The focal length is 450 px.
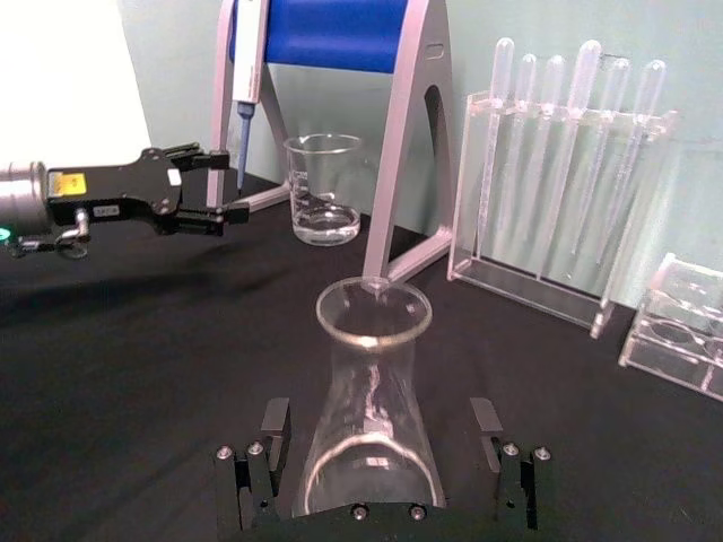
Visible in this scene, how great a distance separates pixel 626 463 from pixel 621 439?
0.02 m

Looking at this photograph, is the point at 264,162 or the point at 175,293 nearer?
the point at 175,293

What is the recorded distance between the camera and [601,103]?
340 millimetres

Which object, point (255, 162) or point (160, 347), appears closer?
point (160, 347)

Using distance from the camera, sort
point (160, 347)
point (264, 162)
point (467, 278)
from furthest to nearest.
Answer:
1. point (264, 162)
2. point (467, 278)
3. point (160, 347)

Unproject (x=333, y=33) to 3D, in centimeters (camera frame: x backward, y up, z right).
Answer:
(-42.8, 23.1, -2.4)

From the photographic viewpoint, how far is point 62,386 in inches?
13.23

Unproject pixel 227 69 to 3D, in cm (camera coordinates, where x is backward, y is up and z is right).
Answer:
(-52.3, 23.9, -15.5)

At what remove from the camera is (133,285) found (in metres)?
0.46

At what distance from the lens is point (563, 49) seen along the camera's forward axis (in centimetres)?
38.6

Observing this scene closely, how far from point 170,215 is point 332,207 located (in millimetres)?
214

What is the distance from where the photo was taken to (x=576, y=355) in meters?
0.37

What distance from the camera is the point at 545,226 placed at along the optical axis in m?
0.45

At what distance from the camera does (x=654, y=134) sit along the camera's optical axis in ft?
1.02

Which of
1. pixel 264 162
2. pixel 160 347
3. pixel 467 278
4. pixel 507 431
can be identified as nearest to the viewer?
pixel 507 431

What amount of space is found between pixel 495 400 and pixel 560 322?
0.408ft

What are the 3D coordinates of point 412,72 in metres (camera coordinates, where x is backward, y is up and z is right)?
(-0.372, 0.167, 0.045)

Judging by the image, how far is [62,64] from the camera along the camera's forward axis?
85.1 centimetres

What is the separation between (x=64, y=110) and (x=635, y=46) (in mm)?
980

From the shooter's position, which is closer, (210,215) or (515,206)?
(210,215)

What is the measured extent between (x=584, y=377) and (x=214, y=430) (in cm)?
27.9

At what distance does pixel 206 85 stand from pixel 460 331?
2.147 feet

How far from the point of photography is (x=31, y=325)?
40.4cm
